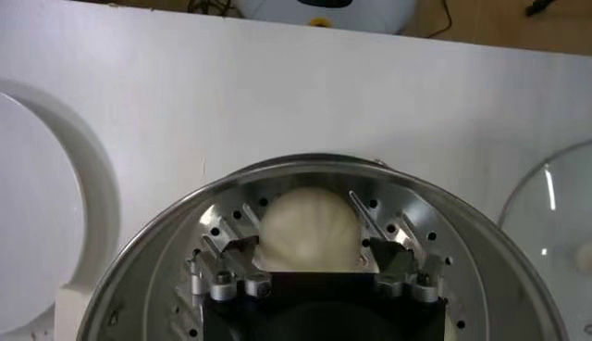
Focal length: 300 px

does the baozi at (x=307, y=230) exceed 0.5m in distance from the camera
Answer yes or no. no
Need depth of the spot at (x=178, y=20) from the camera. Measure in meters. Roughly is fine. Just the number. 0.37
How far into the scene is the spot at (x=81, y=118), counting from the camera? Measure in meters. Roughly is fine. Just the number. 0.38
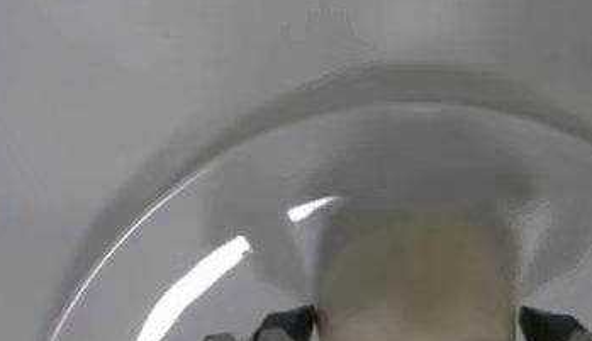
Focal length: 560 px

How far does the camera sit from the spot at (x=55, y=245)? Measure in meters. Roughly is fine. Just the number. 0.26
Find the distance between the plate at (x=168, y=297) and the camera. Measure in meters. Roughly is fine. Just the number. 0.24
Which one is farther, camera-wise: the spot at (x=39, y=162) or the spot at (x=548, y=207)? spot at (x=39, y=162)
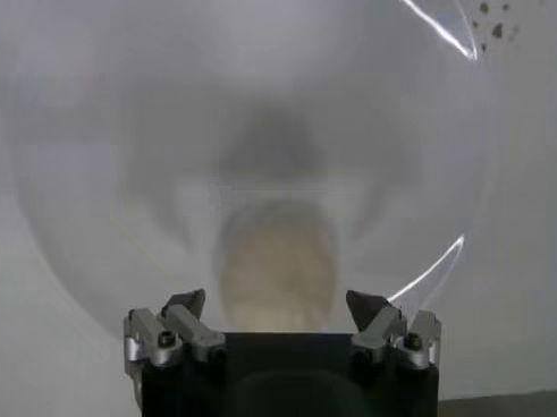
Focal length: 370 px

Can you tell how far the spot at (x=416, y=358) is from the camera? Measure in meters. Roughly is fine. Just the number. 0.15
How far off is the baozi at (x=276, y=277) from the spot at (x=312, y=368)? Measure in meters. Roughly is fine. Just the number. 0.13
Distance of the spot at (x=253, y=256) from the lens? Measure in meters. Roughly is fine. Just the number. 0.27
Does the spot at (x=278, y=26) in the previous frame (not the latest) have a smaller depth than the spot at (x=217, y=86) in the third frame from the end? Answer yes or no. yes
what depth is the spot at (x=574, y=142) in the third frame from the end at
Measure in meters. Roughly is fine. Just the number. 0.38
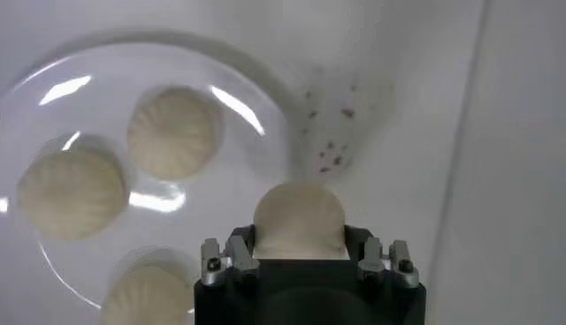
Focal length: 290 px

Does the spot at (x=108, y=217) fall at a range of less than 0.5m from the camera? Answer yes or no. yes
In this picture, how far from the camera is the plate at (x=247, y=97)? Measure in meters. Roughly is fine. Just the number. 0.34
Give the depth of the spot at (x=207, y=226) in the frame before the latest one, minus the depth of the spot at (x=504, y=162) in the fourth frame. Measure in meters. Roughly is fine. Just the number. -0.17
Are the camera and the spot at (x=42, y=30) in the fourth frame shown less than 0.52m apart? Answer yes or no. yes
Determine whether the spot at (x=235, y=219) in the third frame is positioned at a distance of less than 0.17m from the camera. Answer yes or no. no
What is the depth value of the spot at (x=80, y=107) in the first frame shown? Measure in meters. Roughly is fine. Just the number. 0.38
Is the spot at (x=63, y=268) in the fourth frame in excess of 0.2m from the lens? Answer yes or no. yes
